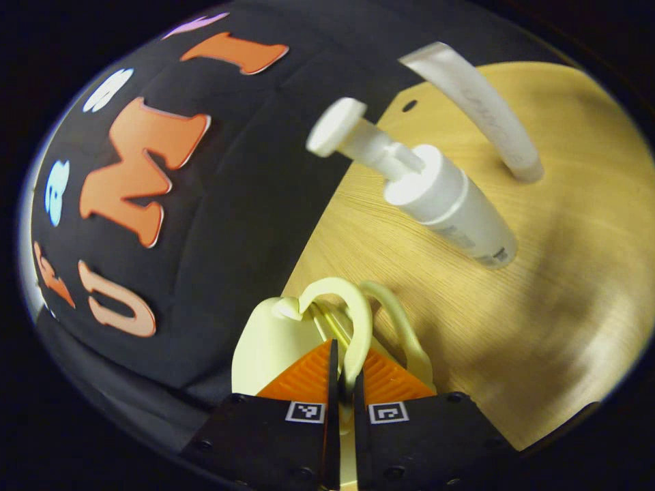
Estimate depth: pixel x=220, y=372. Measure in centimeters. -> 68.6
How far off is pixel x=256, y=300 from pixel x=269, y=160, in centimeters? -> 46.7
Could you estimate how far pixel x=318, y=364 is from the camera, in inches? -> 4.1
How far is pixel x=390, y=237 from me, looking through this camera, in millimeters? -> 370
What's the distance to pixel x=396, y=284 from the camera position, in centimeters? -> 31.0
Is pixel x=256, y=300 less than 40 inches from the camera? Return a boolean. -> true
